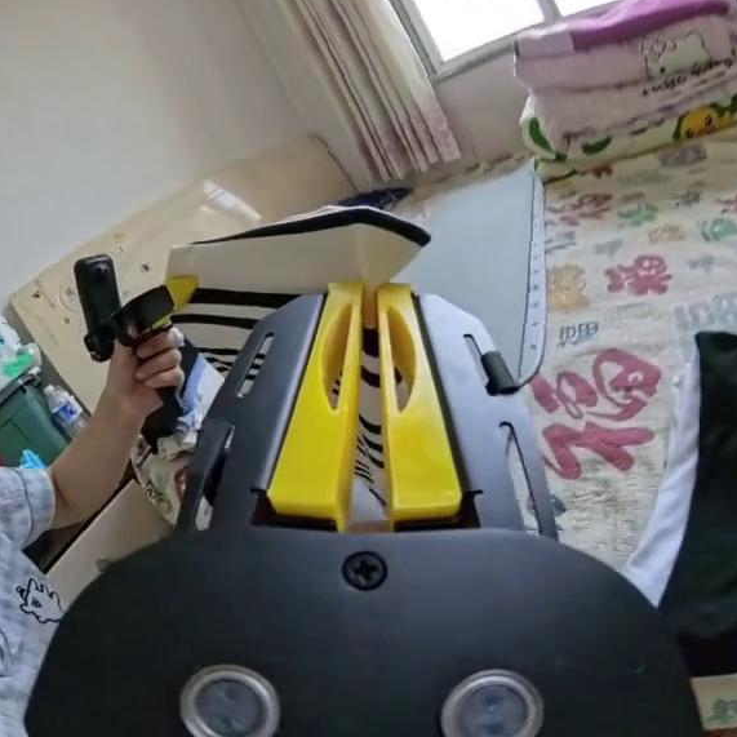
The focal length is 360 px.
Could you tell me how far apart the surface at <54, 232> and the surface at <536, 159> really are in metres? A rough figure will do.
Roughly 2.1m in a straight line.

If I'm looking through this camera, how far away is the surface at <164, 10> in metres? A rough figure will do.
About 1.3m.

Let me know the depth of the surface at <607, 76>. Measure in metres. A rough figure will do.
The surface at <607, 76> sits about 0.8m away.

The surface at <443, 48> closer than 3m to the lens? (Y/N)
Y.

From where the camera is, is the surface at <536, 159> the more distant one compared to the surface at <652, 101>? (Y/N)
Y.

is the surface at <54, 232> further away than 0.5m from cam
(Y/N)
Y.

